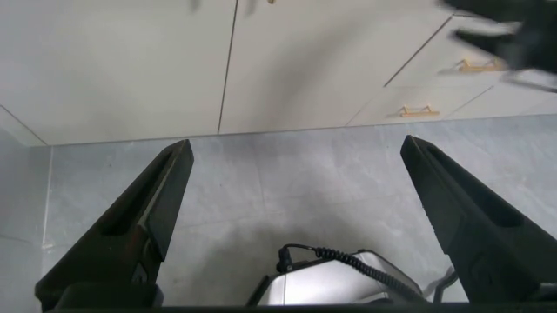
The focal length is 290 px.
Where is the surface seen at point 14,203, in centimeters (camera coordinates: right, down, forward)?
(-52.1, 8.8, 56.1)

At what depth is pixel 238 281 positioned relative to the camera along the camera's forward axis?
2.413ft

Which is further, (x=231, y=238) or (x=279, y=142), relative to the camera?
(x=279, y=142)

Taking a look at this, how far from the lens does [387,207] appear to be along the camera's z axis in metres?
0.939

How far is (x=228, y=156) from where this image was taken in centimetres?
84.9

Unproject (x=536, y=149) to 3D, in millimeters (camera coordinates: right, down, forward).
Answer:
(1172, -44, 1271)

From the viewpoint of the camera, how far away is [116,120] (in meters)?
0.591

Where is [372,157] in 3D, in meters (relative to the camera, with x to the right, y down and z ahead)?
(0.337, -0.004, 1.002)

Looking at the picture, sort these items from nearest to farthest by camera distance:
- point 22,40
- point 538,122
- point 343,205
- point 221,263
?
1. point 22,40
2. point 221,263
3. point 343,205
4. point 538,122

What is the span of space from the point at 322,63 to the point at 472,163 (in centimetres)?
90.8

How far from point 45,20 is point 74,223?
49.9cm

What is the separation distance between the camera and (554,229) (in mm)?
1110

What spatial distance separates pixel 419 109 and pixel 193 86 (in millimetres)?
739

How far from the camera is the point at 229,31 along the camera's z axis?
1.457 ft

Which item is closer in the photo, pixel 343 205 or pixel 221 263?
pixel 221 263

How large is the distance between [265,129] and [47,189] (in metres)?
0.557

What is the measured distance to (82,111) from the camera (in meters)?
0.537

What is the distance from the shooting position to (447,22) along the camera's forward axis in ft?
1.779

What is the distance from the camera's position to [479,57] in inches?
27.72

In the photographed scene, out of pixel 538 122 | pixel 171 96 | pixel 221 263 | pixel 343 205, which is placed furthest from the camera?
pixel 538 122

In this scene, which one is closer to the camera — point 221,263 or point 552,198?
point 221,263

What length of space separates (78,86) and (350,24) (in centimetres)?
47.3

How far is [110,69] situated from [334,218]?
69.1 centimetres
